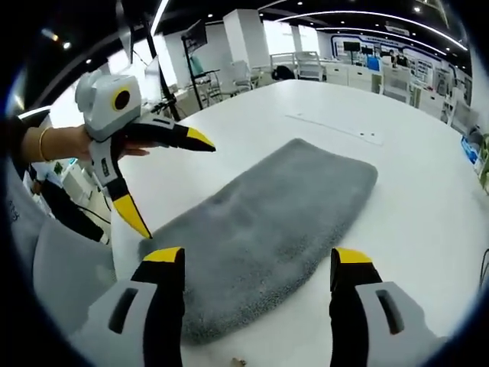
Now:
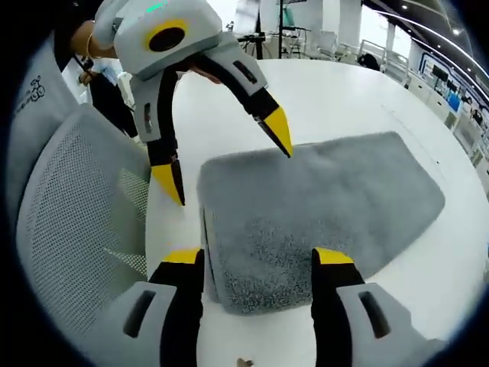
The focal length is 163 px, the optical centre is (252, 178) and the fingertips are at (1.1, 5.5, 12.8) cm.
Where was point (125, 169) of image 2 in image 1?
[97, 265]
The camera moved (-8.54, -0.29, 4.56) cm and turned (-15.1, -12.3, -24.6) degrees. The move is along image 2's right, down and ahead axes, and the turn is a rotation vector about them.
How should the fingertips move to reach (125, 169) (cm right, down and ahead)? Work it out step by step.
Same point in image 1: (97, 265)
Lens distortion: too large to triangulate
Depth by eye ~ 19.0 cm
Right of the camera ~ -19.2 cm
Down from the camera ~ -1.4 cm
Offset = (right, down, depth) - fingertips = (-19.2, -1.4, 19.0) - (1.1, 5.5, 12.8) = (-20.3, -6.9, 6.2) cm
Between the fingers? no
